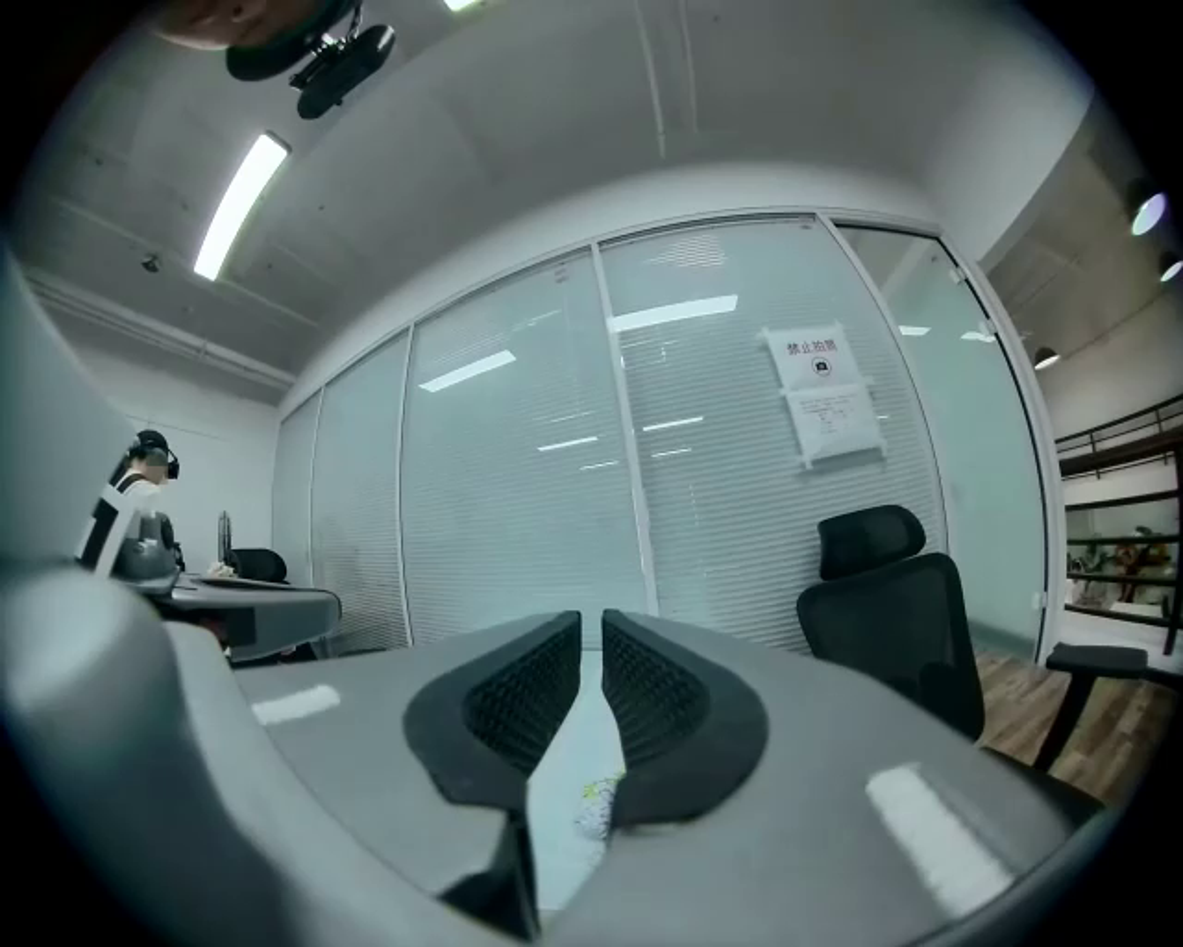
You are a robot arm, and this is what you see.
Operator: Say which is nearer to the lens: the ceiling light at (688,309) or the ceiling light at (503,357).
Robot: The ceiling light at (688,309).
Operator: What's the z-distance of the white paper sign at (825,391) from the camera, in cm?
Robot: 77.7 centimetres.
